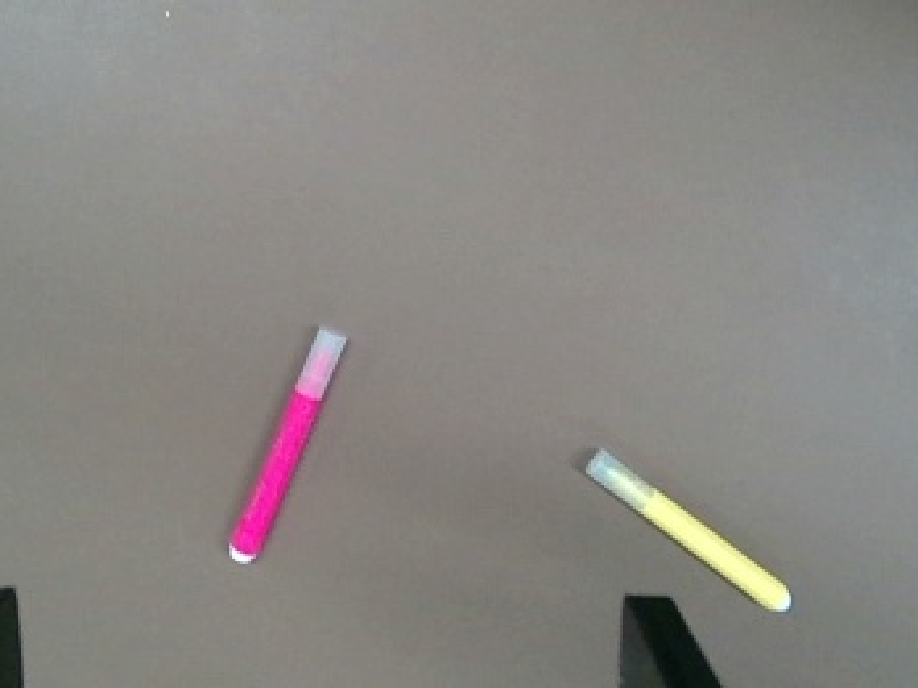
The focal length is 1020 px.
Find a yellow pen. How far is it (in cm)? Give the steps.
Position in the image: (608, 470)
Endpoints: (590, 458), (789, 606)
Apparent span = √((789 - 590)² + (606 - 458)²) = 248 px
True span ≈ 13.6 cm
Distance = focal length × true span / apparent span = 1020 × 13.6 / 248 = 55.9 cm
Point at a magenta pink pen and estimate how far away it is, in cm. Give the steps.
Position in the image: (302, 409)
Endpoints: (239, 563), (334, 334)
Apparent span = √((334 - 239)² + (563 - 334)²) = 248 px
True span ≈ 13.5 cm
Distance = focal length × true span / apparent span = 1020 × 13.5 / 248 = 55.5 cm
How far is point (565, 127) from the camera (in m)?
0.539
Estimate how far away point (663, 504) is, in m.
0.546
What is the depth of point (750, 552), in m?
0.556
